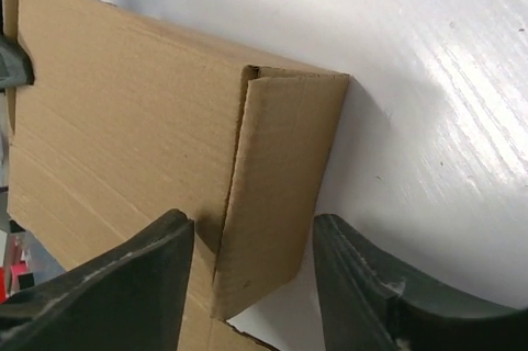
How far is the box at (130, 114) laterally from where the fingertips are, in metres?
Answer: Looks like 0.049 metres left.
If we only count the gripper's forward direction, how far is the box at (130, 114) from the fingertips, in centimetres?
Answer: 4.3 centimetres forward.
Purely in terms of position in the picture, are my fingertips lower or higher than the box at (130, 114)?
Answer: In the picture, the fingertips appear lower than the box at (130, 114).
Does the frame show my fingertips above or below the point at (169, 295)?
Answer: In the frame, the fingertips are above the point at (169, 295).
